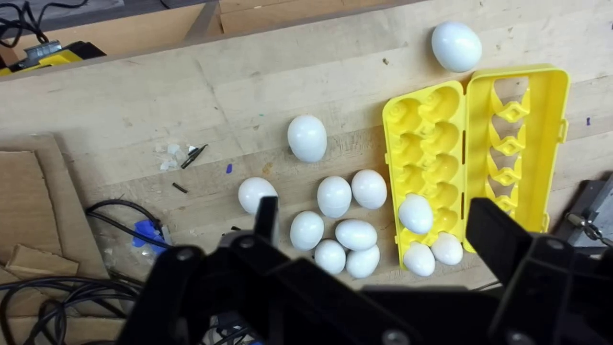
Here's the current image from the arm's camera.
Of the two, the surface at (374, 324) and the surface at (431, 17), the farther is the surface at (431, 17).
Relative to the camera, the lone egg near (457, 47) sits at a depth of 15.2 in.
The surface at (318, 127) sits 15.9 in from the camera.
